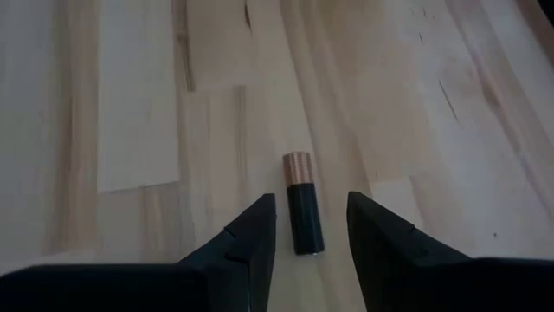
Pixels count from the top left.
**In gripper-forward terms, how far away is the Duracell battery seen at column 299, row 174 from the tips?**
1.3 in

